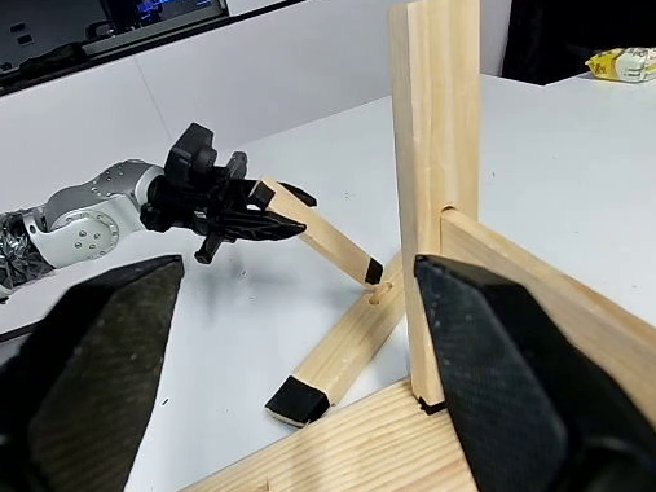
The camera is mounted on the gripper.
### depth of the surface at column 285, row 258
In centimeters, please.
43.2

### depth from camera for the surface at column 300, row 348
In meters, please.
0.324

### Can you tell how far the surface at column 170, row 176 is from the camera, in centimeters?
29.4

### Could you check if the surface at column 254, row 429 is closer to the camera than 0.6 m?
yes

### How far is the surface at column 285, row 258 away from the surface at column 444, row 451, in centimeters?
26.2

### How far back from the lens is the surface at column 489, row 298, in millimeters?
71

